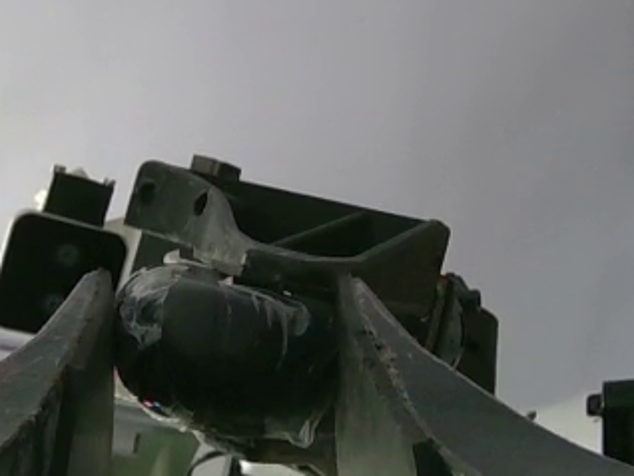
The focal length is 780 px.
estimated depth of point (x=306, y=349): 12.9 cm
distance camera to point (x=176, y=241): 22.4 cm
point (x=615, y=76) z distance from camera: 66.7 cm
depth of point (x=515, y=303): 76.2 cm
point (x=459, y=4) range from camera: 65.7 cm
nearest pick (point (x=613, y=405), point (x=573, y=50)): point (x=613, y=405)
true distance point (x=459, y=4) to point (x=515, y=303): 28.7 cm
